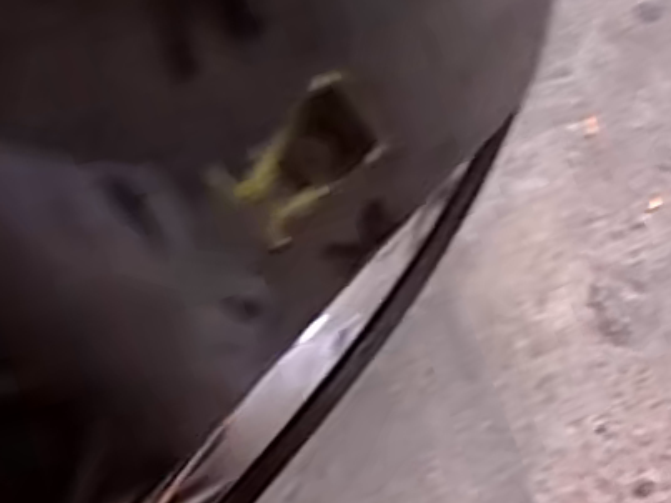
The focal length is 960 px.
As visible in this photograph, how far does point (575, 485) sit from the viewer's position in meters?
0.604

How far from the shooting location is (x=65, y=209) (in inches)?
12.34

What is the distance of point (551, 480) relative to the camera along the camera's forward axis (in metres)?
0.608

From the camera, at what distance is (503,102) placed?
0.660 m

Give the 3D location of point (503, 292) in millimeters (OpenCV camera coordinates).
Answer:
(111, 27, 632)

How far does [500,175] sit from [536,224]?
0.042m

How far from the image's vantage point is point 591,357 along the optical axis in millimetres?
618

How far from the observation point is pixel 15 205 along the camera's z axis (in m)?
0.303

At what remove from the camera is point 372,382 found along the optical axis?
2.105 feet

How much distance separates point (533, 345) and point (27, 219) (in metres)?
0.391

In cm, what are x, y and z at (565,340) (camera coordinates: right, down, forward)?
(15.0, 6.0, 62.3)

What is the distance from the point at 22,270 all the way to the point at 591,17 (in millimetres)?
465

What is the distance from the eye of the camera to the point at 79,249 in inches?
13.05

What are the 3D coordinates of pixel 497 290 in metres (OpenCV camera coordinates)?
(0.107, 0.026, 0.632)

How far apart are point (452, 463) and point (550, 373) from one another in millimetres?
84

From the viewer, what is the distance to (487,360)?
2.062ft

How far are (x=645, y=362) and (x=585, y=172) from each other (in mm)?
134
